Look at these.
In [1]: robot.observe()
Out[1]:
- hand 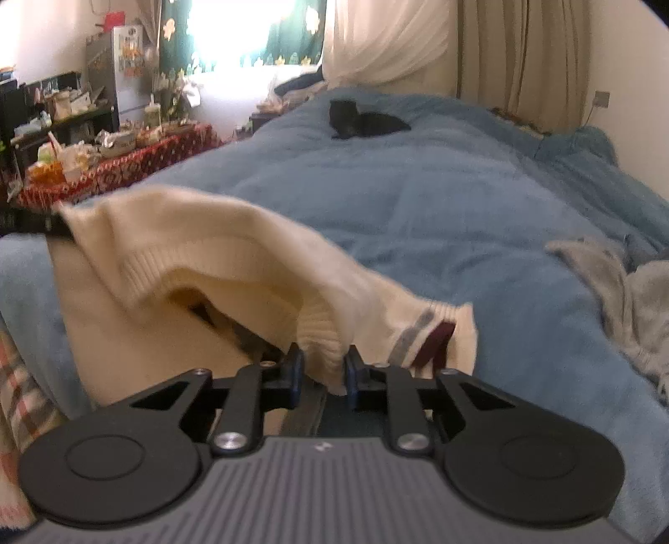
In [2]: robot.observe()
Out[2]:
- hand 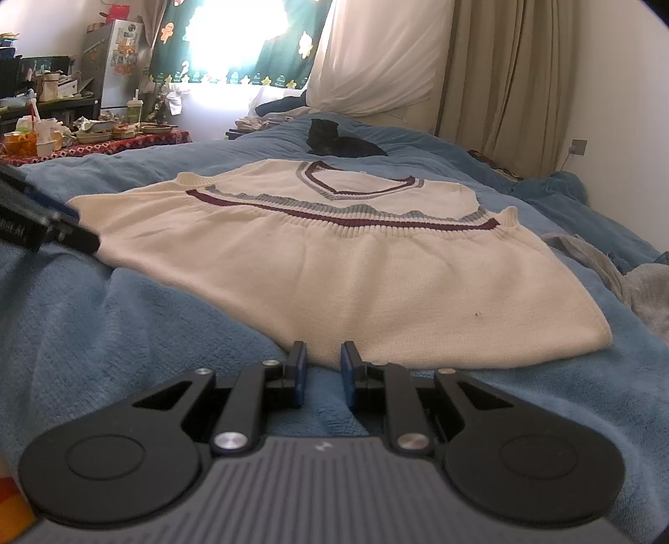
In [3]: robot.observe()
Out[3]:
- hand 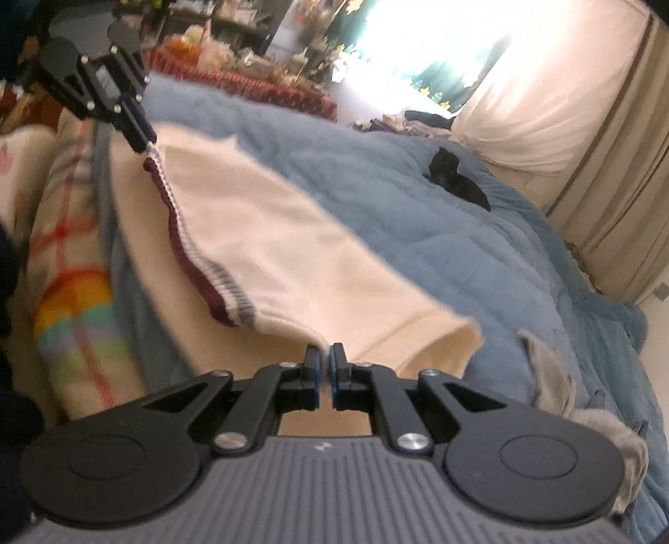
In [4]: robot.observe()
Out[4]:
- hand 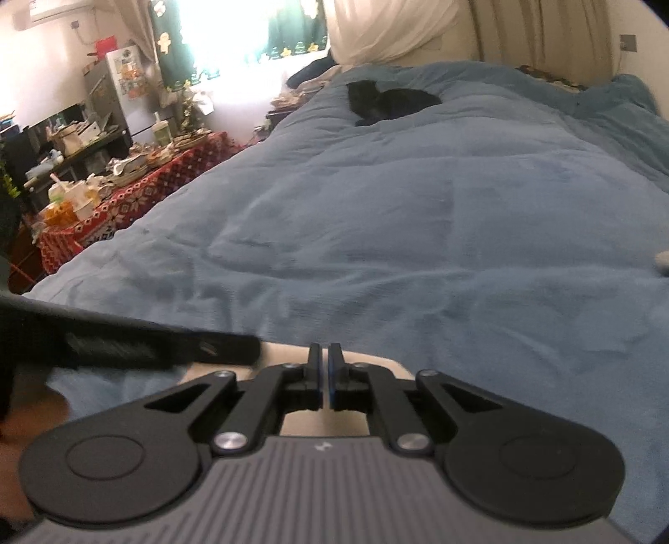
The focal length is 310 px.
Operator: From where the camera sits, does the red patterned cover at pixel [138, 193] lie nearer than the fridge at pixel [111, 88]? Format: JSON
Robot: {"answer": true}
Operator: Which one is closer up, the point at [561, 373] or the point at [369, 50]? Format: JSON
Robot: {"answer": "point at [561, 373]"}
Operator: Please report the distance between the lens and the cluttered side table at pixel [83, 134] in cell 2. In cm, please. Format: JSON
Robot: {"answer_cm": 93.5}
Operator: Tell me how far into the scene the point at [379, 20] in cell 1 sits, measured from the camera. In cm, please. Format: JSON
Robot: {"answer_cm": 132.0}
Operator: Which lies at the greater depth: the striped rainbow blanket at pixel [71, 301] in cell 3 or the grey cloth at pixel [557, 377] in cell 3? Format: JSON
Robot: {"answer": "grey cloth"}
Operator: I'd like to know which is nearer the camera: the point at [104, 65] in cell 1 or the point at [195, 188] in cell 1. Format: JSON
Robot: {"answer": "point at [195, 188] in cell 1"}
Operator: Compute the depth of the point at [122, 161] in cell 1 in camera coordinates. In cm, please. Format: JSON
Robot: {"answer_cm": 103.8}
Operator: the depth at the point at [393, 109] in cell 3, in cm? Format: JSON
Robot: {"answer_cm": 209.9}
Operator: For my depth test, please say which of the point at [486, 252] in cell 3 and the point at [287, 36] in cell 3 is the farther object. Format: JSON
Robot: {"answer": "point at [287, 36] in cell 3"}
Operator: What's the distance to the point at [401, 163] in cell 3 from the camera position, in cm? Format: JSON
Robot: {"answer_cm": 98.6}
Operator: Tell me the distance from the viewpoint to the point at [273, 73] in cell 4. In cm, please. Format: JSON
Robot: {"answer_cm": 177.7}
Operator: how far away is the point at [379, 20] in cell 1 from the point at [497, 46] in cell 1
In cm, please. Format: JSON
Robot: {"answer_cm": 68.9}
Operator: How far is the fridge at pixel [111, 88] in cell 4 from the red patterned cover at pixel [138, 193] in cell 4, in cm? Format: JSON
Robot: {"answer_cm": 185.9}
